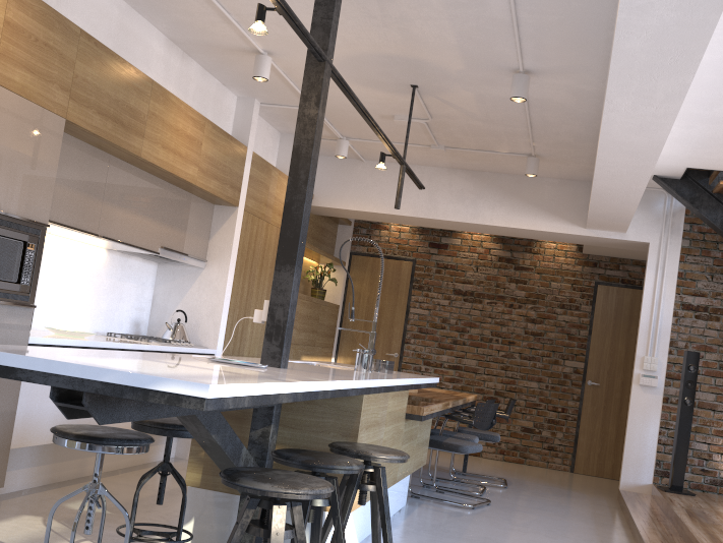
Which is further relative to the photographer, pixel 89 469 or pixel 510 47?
pixel 89 469

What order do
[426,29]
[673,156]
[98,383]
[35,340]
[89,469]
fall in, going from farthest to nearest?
[673,156]
[89,469]
[426,29]
[35,340]
[98,383]

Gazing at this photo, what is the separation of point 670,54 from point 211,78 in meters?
3.84

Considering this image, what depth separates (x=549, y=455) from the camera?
32.5 ft

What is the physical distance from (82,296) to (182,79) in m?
1.63

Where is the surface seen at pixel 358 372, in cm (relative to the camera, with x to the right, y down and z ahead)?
(-2, 56, 500)

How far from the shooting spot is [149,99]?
5.50m

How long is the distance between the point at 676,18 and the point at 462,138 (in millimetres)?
4151

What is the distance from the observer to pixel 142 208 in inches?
236

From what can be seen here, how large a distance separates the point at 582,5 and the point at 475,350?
20.2 feet

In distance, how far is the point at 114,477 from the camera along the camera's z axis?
5789 mm

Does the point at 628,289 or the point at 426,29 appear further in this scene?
the point at 628,289

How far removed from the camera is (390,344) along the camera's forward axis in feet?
34.2

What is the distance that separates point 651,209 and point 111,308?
4856 mm

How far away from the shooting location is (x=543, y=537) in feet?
18.9

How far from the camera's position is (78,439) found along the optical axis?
9.85 ft

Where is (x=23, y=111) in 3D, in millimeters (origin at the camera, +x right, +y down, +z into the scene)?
(-1598, -758, 4311)

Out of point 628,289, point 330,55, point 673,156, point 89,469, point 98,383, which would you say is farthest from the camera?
point 628,289

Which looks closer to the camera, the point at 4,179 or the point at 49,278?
the point at 4,179

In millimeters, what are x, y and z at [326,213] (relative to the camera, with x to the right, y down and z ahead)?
(-356, -604, 9349)

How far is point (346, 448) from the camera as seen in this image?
3.75m

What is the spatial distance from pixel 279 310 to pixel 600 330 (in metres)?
6.61

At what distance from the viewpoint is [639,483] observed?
26.3 ft
